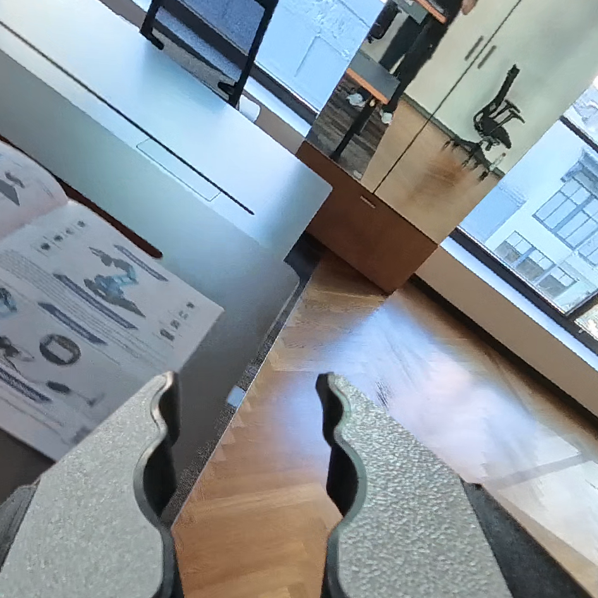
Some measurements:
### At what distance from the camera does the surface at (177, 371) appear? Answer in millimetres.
497 mm.

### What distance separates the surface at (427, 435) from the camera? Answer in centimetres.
253.1 cm.

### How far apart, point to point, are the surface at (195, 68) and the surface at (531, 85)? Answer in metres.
1.528 m.

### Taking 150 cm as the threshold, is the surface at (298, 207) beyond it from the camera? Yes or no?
Yes.

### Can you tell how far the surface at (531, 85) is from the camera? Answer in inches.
107.4 in.

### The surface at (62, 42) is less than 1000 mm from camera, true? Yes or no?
No.

